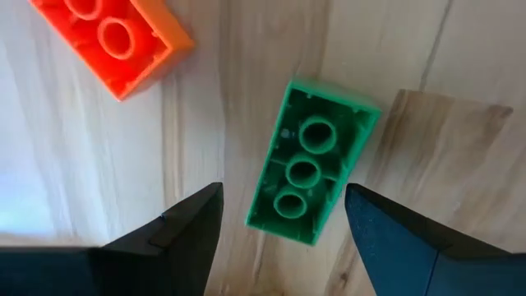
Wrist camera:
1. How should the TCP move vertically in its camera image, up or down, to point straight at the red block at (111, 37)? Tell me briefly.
Up, toward the red block at (111, 37).
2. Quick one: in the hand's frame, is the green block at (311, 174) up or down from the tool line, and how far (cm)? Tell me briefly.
Target offset 1.0 cm up.
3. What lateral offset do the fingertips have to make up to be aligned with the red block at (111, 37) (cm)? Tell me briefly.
6.5 cm to the left, more or less.
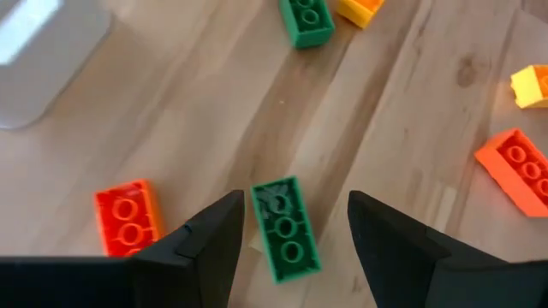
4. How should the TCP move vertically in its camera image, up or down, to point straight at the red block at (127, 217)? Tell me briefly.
Down, toward the red block at (127, 217).
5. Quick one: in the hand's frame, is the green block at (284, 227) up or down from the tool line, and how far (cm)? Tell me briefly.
Target offset 5.5 cm down.
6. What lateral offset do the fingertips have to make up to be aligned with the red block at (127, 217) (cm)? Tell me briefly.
10.5 cm to the left, more or less.
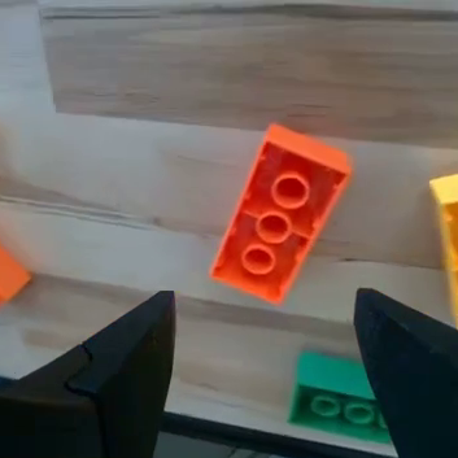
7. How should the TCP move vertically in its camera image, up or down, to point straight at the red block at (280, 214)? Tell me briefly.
Up, toward the red block at (280, 214).
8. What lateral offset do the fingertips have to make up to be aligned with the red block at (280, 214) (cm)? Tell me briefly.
0.8 cm to the right, more or less.
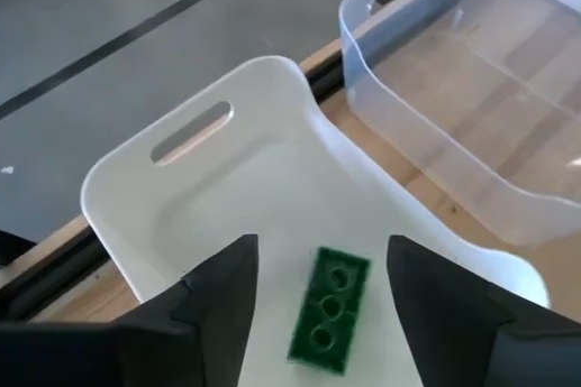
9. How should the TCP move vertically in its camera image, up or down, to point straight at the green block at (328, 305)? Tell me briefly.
Down, toward the green block at (328, 305).
